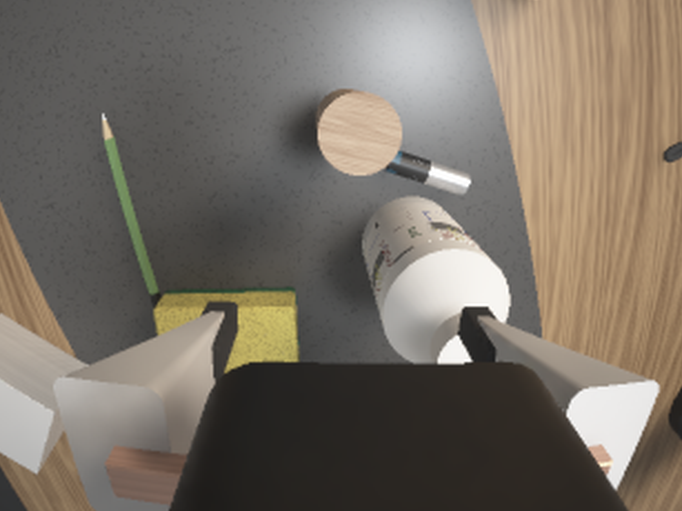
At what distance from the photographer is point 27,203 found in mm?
281

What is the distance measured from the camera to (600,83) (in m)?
0.275

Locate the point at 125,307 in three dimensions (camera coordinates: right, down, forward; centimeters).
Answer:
(-14.8, 3.7, 31.1)

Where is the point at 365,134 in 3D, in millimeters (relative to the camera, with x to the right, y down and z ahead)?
(10, -49, 192)

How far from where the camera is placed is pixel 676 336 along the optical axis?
0.351 m

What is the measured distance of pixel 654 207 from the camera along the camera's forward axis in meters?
0.308

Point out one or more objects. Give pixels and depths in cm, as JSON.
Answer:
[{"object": "sponge", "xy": [256, 321], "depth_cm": 28.5}, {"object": "pencil", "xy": [129, 214], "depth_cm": 28.1}, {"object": "battery", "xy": [429, 172], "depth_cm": 27.6}, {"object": "cylinder", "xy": [358, 132], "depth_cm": 19.2}, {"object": "bottle", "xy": [427, 278], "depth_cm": 20.0}]

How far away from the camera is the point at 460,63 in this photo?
268 mm

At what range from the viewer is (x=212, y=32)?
25.3cm

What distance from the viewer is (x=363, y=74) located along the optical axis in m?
0.267

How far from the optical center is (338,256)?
30.6cm
